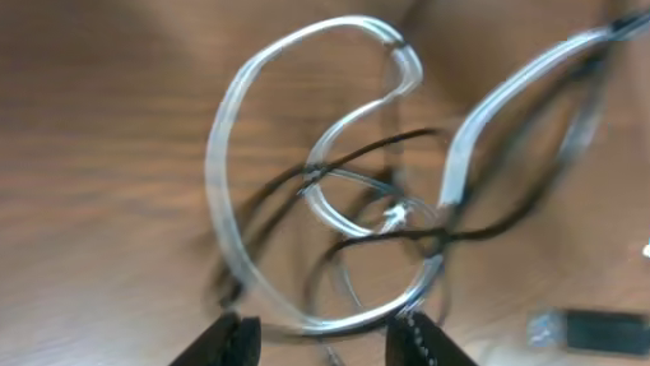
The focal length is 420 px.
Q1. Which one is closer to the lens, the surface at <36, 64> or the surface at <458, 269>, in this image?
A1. the surface at <36, 64>

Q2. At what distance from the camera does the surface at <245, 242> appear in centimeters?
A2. 27.3cm

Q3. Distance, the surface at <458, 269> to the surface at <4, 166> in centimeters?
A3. 35.7cm

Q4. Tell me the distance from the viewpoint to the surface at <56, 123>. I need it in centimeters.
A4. 21.9cm

